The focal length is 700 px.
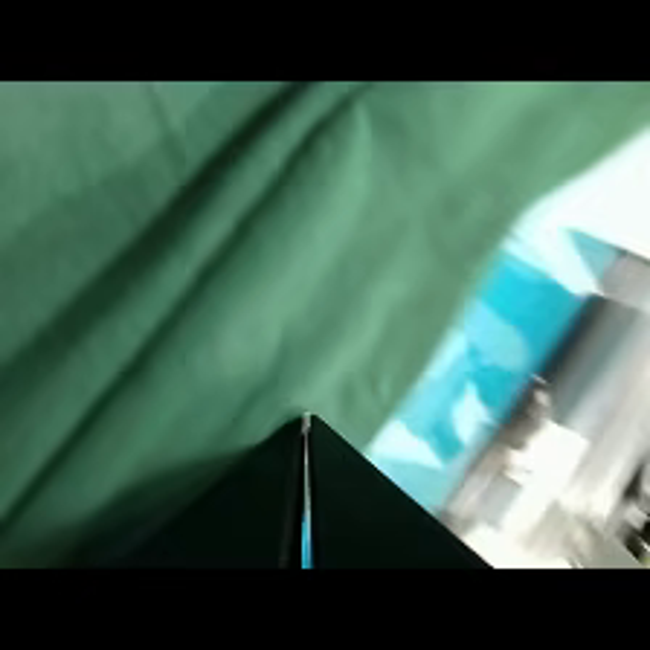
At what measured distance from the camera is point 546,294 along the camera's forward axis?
13.14 inches

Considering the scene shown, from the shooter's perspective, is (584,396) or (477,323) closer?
(477,323)

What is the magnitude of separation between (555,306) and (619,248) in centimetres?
6.4

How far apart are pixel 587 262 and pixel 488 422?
9.6cm

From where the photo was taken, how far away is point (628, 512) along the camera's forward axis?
0.547 m

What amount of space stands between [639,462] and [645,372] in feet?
0.283

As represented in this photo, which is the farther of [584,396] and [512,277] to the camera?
[584,396]

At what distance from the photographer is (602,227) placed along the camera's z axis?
0.349 m

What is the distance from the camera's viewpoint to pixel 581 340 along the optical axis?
393 millimetres

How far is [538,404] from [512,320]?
8.8cm

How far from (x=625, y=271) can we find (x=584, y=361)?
56 millimetres

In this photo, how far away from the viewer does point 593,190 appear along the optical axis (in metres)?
0.322

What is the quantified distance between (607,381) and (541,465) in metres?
0.079

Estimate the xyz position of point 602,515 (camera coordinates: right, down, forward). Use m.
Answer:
(0.221, 0.133, 0.515)

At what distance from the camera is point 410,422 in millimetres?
285

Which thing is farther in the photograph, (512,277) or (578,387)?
(578,387)

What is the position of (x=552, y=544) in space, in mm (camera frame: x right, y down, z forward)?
(176, 147, 492)

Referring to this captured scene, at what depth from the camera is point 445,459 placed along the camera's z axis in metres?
0.326

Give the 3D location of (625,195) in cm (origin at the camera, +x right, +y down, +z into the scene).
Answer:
(16.4, -7.1, 35.3)

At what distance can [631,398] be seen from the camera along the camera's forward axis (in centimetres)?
50.6

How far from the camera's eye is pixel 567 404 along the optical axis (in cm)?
41.7
